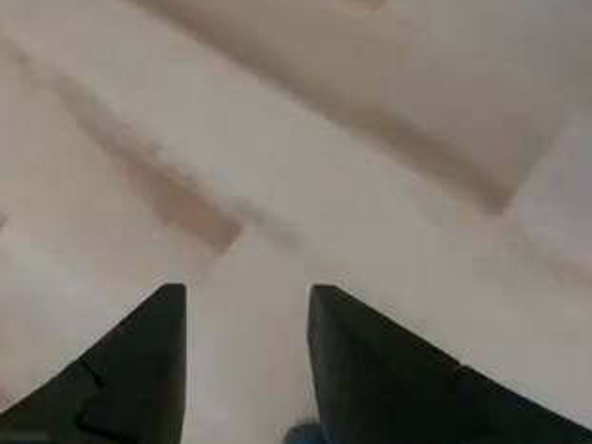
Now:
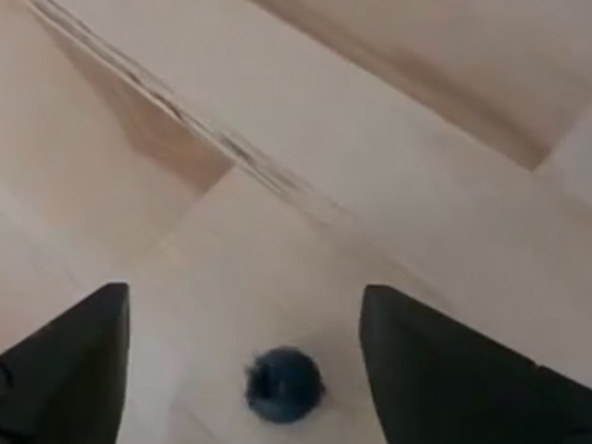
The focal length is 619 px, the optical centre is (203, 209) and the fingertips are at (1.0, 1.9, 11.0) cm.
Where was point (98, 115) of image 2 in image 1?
[121, 186]
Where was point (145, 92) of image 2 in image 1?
[159, 163]
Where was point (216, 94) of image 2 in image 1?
[222, 161]
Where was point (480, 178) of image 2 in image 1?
[453, 226]
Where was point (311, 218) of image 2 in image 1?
[312, 271]
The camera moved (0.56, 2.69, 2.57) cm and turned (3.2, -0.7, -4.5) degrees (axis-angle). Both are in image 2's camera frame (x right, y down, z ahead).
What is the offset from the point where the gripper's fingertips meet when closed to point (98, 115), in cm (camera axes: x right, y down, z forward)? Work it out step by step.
Same point in image 1: (121, 186)
Lens distortion: small
With the camera's turn undone = (121, 186) rotated by (-3.2, 0.7, 4.5) degrees = (129, 215)
Disparity in y = 215 − 115 = 100 px
Pixels from centre = 215 − 209 = 6 px
Depth = (focal length × move down − pixels from centre × move ahead) ÷ disparity = (619 × 2.69 − 6 × 2.57) ÷ 100 = (1665.11 − 15.42) ÷ 100 = 1649.69 ÷ 100 = 16.5 cm
Right of the camera = (x − centre x) × depth ÷ focal length = (98 − 203) × 16.5 ÷ 619 = -2.8 cm
Down from the camera = (y − centre y) × depth ÷ focal length = (115 − 209) × 16.5 ÷ 619 = -2.5 cm
From the fingertips = (right, down, depth) − fingertips = (-2.8, -2.5, 16.5) − (1.0, 1.9, 11.0) = (-3.8, -4.4, 5.5) cm
Is that point where the fingertips would close? no
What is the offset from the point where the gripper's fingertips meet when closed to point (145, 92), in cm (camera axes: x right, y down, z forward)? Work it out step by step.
Same point in image 1: (159, 163)
Lens distortion: small
With the camera's turn undone = (159, 163) rotated by (-3.2, 0.7, 4.5) degrees = (169, 195)
Disparity in y = 195 − 92 = 103 px
Pixels from centre = 195 − 209 = -14 px
Depth = (focal length × move down − pixels from centre × move ahead) ÷ disparity = (619 × 2.69 − (-14) × 2.57) ÷ 103 = (1665.11 − (-35.98)) ÷ 103 = 1701.09 ÷ 103 = 16.5 cm
Right of the camera = (x − centre x) × depth ÷ focal length = (145 − 203) × 16.5 ÷ 619 = -1.5 cm
Down from the camera = (y − centre y) × depth ÷ focal length = (92 − 209) × 16.5 ÷ 619 = -3.1 cm
From the fingertips = (right, down, depth) − fingertips = (-1.5, -3.1, 16.5) − (1.0, 1.9, 11.0) = (-2.5, -5.0, 5.5) cm
Is that point where the fingertips would close? no
